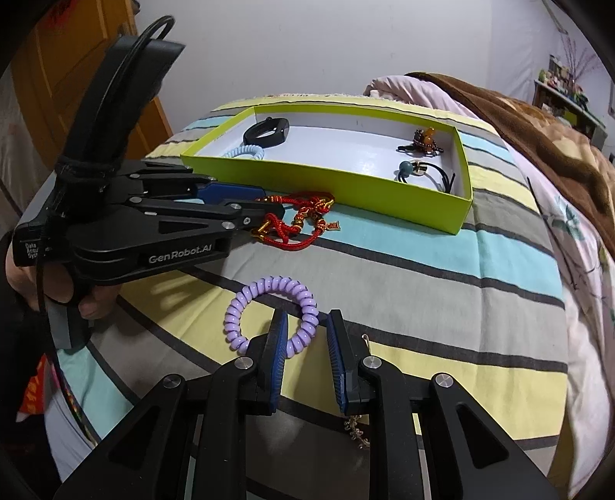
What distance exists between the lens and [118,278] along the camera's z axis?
3.02 inches

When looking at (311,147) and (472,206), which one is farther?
(311,147)

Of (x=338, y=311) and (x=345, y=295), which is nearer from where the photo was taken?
(x=338, y=311)

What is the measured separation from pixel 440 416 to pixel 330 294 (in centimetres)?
9.5

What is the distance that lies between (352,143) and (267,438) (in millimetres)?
277

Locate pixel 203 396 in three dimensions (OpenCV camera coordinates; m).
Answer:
(-0.035, 0.049, 0.064)

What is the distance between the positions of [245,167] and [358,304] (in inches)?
5.72

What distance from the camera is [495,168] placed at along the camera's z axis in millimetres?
201

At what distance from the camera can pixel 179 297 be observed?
0.147m

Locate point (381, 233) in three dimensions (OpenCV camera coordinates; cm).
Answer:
(5.3, -1.2, 16.3)

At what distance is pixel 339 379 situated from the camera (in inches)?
2.94

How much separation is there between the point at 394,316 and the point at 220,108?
53.9 centimetres

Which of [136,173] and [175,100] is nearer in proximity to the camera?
[136,173]

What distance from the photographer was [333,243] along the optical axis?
0.163m

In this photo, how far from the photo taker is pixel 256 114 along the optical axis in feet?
1.010

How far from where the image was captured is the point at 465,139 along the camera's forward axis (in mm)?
248

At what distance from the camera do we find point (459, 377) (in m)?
0.095
